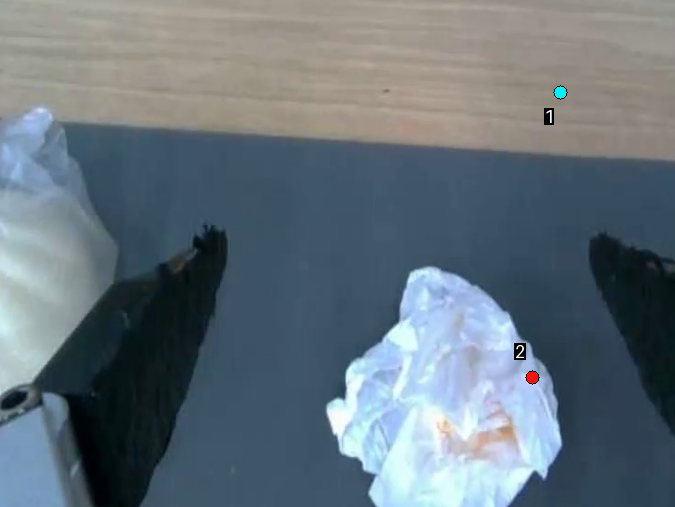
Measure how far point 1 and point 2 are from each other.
155 millimeters

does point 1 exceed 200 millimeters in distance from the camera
yes

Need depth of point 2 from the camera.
171 millimeters

